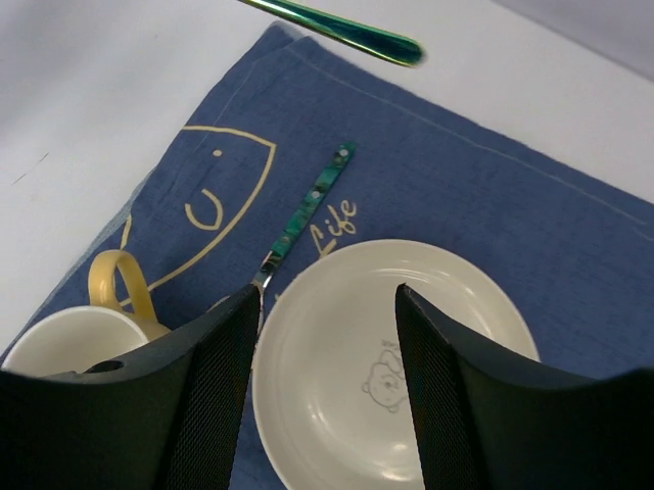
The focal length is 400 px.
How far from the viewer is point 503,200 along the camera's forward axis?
1.081ft

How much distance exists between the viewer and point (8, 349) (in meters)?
0.295

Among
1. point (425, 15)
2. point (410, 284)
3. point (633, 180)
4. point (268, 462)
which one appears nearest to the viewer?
point (268, 462)

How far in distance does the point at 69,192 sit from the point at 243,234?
15.6 cm

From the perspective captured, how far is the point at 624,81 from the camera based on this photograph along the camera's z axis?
1.228 ft

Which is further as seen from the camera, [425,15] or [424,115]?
[425,15]

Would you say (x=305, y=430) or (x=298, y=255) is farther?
(x=298, y=255)

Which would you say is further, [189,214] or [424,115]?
[424,115]

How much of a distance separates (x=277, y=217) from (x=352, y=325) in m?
0.105

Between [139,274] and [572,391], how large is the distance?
25.8 cm

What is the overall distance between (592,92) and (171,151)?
0.389 meters

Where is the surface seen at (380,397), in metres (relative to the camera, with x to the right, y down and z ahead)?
(0.035, 0.108, 0.287)

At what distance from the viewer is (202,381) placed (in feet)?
0.267

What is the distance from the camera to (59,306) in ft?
0.992

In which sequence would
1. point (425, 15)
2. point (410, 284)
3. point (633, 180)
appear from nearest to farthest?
point (410, 284) < point (633, 180) < point (425, 15)

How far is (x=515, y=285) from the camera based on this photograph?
1.024ft

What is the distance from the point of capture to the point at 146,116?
356 mm

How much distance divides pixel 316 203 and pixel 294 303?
8.4 centimetres

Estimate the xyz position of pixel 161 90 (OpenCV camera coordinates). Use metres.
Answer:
(-0.156, -0.144, 0.364)

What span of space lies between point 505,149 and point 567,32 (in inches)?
6.48

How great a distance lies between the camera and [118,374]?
0.231 feet

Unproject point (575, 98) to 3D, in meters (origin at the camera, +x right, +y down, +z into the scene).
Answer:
(0.228, -0.139, 0.368)

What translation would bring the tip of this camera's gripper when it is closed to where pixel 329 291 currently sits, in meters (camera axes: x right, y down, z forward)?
(0.000, 0.016, 0.152)

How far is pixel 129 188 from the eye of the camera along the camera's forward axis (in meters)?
0.337

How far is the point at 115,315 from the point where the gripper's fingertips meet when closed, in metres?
0.126

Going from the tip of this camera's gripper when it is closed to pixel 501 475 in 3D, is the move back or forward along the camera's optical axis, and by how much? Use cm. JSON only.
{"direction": "back", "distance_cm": 8.7}

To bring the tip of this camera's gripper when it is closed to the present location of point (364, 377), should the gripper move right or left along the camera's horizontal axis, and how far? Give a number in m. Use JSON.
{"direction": "right", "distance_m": 0.025}
